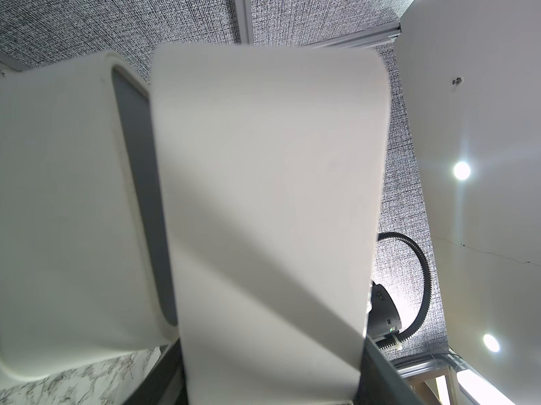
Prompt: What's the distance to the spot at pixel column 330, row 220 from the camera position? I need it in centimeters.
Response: It's about 6.0 centimeters away.

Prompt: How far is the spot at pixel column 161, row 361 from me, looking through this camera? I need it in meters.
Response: Maybe 0.071 meters.

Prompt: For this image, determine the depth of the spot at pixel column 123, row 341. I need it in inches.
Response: Looks like 3.3 inches.

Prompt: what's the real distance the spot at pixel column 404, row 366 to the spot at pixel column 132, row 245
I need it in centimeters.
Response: About 98.3 centimeters apart.

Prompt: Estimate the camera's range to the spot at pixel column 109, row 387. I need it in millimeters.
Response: Roughly 476 millimeters from the viewpoint.

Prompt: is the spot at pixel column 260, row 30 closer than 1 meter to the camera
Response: yes

